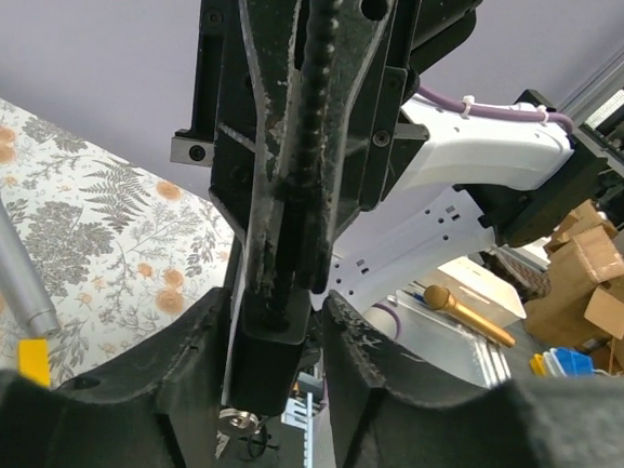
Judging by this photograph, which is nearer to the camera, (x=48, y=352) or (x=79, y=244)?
(x=48, y=352)

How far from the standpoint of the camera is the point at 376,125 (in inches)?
6.34

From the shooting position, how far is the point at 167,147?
2.440 ft

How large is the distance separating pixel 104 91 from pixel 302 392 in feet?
1.729

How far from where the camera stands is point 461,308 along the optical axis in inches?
36.75

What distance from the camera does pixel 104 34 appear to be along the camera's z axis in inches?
24.97

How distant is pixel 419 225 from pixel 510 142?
147 mm

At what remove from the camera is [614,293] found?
293.6cm

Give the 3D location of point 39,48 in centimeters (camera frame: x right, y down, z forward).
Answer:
(-39.4, -26.9, 64.3)

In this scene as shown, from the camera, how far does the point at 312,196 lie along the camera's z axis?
9.8 cm

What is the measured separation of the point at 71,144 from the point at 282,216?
2.272 ft

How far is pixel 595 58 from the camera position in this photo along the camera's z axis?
660 mm

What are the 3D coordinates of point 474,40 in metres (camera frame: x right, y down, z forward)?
(0.217, -0.260, 0.641)

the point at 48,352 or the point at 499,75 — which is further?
the point at 499,75

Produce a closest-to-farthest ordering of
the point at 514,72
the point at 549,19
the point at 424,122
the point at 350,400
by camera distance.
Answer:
the point at 350,400, the point at 424,122, the point at 549,19, the point at 514,72

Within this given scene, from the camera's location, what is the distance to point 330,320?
0.411 feet

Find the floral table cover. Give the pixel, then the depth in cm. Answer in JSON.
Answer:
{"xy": [111, 224], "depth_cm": 61.7}

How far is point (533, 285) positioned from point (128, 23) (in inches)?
62.66
